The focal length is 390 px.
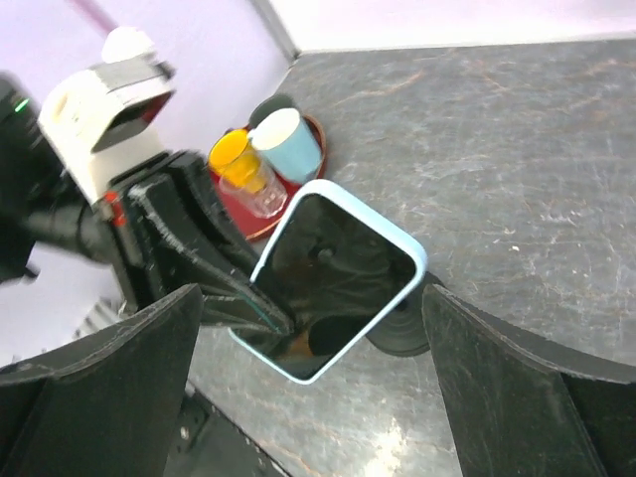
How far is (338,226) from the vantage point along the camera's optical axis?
0.191 meters

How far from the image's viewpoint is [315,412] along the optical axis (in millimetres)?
465

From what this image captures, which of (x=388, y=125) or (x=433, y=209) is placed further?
(x=388, y=125)

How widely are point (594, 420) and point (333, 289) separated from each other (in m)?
0.164

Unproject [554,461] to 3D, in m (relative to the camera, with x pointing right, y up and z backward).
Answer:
(0.043, -0.040, -0.070)

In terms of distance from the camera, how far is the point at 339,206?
185 mm

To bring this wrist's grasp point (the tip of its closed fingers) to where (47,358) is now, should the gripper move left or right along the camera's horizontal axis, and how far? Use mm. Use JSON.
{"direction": "left", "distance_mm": 55}

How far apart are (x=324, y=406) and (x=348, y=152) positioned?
1.336 feet

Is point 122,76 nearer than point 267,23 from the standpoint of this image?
Yes

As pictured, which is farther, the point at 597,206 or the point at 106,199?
the point at 597,206

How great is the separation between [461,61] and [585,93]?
20.9cm

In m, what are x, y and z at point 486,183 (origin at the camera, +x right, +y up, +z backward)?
(0.226, 0.074, -0.513)

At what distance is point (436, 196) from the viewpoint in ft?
1.770

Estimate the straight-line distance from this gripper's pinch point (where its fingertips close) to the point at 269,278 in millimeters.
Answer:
88

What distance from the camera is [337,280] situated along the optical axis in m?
0.213

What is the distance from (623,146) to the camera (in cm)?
45.3

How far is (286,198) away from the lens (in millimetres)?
675

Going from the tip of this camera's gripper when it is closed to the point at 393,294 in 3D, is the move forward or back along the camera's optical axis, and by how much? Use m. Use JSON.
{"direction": "forward", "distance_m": 0.051}

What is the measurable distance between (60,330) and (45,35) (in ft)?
1.717

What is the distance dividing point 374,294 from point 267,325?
0.076 meters

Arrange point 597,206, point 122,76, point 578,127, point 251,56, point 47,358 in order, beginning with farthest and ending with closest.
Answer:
point 251,56 → point 578,127 → point 597,206 → point 122,76 → point 47,358

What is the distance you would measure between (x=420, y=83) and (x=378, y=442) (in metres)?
0.561

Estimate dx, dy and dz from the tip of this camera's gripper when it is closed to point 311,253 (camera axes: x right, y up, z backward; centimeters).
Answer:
(-0.1, 1.3, -6.0)

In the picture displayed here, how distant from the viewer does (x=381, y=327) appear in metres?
0.461

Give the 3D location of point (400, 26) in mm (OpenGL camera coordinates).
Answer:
(161, 406, -734)

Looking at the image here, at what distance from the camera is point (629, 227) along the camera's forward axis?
16.05 inches

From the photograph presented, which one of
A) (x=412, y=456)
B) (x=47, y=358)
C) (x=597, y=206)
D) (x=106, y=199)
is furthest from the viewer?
(x=597, y=206)
